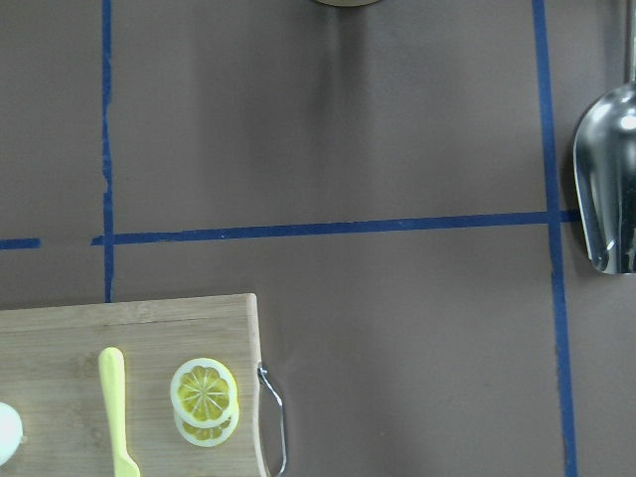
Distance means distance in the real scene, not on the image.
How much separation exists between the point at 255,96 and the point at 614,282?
1.146 feet

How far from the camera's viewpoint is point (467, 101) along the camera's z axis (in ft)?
1.32

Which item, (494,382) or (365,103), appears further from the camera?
(365,103)

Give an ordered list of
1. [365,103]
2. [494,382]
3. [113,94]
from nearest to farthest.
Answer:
[494,382] → [365,103] → [113,94]

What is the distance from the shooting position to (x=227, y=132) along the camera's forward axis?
0.43 meters

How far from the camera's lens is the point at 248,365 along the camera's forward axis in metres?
0.40

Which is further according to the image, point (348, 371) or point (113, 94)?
point (113, 94)

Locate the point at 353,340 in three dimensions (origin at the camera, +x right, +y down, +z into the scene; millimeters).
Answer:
(30, 91, 404)

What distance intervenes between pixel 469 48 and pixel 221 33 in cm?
22.9

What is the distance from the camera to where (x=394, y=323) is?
1.313 feet

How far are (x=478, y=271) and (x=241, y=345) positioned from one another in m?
0.21

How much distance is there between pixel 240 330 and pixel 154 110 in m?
0.23

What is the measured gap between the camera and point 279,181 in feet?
1.38

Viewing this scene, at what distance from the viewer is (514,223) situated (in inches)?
15.39

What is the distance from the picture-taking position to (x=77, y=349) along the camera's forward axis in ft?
1.38

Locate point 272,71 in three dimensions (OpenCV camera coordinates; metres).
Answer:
(-0.043, -0.154, 0.426)

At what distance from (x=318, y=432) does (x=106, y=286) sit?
240 millimetres

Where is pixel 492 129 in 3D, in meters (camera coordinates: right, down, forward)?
(0.150, -0.093, 0.397)

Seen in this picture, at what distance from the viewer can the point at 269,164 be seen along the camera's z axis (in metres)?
0.42

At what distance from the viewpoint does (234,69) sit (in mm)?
432

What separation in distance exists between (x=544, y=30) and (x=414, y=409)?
346mm

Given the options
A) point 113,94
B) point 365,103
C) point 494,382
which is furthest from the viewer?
point 113,94

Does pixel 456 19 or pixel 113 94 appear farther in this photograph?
pixel 113 94
